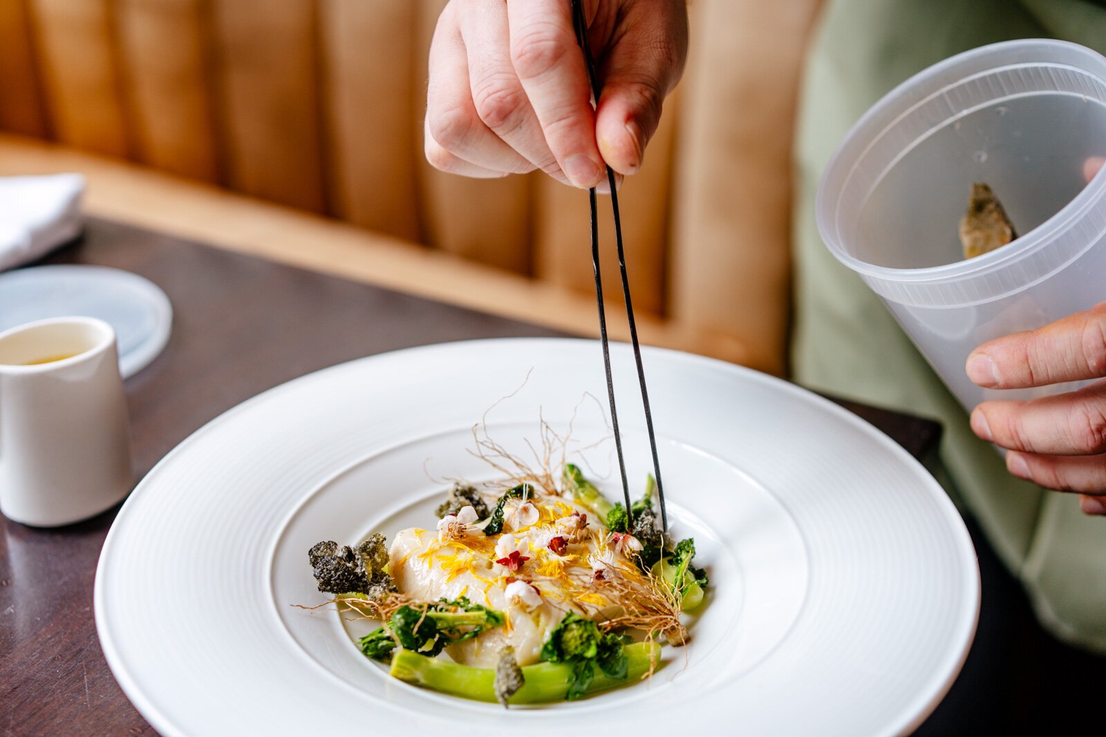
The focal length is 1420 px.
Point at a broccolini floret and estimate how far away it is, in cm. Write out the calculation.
Location: (430, 628)
Opposite edges: (359, 644), (502, 613)
Apparent span = sqrt((502 - 359)^2 + (644 - 613)^2) = 146 px
Real span ≈ 4.7 cm
Distance from the camera = focal length * real span / apparent span = 1420 * 4.7 / 146 = 45.7 cm
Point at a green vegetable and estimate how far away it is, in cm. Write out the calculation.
Location: (534, 675)
Opposite edges: (392, 675), (658, 664)
Apparent span = sqrt((658 - 392)^2 + (675 - 664)^2) = 266 px
Real span ≈ 8.3 cm
Distance from the camera = focal length * real span / apparent span = 1420 * 8.3 / 266 = 44.3 cm
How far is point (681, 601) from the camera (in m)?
0.476
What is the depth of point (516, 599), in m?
0.461
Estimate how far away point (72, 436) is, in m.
0.498
